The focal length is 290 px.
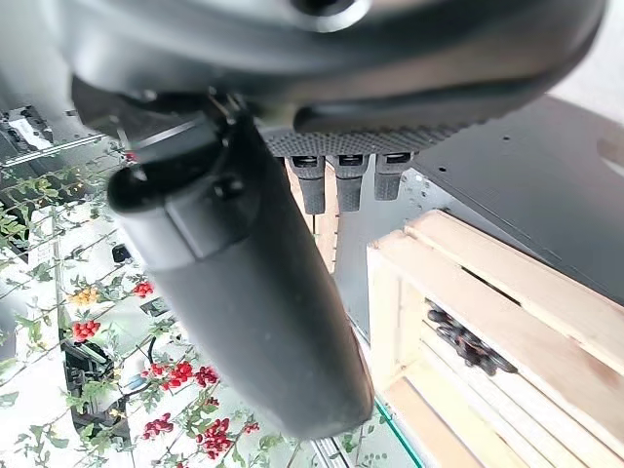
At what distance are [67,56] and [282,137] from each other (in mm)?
39

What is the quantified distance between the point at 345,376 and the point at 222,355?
0.112 feet

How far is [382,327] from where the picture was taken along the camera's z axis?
58.7 cm

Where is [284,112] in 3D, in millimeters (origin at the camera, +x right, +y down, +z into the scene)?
(-5, -24, 54)

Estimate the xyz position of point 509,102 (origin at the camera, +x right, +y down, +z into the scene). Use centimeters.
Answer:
(3.7, -2.6, 5.5)

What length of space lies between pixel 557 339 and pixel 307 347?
0.367 meters

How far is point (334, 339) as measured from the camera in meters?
0.076

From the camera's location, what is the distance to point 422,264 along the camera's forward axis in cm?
41.4

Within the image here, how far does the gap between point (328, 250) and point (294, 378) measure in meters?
0.783

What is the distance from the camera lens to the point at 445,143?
22.29 inches

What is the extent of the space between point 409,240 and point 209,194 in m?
0.438

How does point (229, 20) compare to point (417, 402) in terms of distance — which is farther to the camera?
point (417, 402)

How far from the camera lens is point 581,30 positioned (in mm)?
46

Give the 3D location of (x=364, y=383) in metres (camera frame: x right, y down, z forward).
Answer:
(0.017, 0.043, 0.089)

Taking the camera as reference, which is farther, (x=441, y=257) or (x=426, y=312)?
(x=426, y=312)

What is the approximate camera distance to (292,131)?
0.203 ft

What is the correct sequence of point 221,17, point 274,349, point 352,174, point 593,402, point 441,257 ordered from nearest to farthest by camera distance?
point 221,17, point 274,349, point 352,174, point 593,402, point 441,257

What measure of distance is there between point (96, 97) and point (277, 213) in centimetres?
3.7

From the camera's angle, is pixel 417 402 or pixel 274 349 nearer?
pixel 274 349

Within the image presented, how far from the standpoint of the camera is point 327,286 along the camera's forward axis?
75mm

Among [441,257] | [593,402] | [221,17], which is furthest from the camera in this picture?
[441,257]

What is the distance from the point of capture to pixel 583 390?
27.1cm

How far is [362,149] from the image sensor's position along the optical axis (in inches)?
3.10
